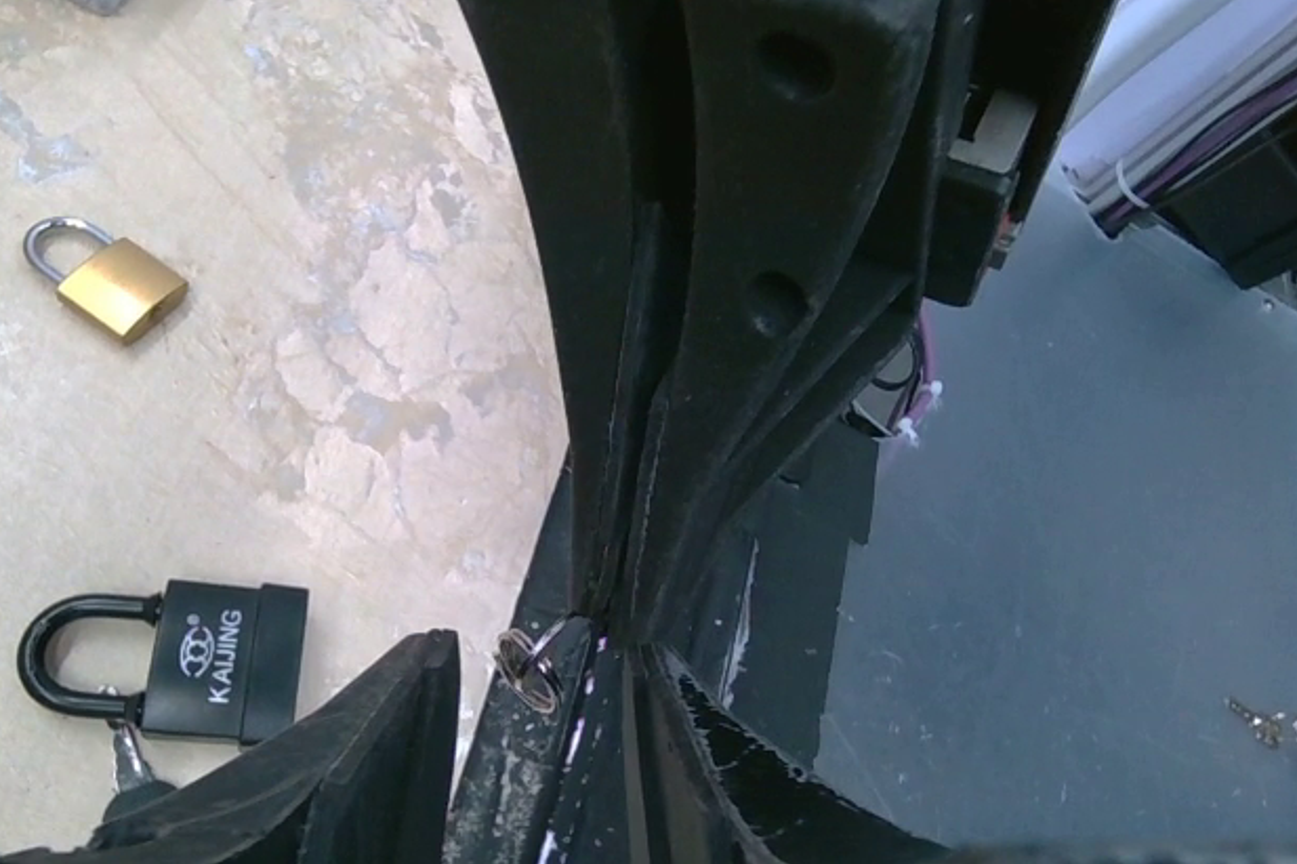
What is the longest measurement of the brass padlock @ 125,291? 6.2 centimeters
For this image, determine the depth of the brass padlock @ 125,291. 34.7 centimeters
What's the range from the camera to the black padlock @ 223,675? 29.7 centimeters
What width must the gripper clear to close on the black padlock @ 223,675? 4.8 centimeters
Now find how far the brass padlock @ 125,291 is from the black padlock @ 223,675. 15.9 centimeters
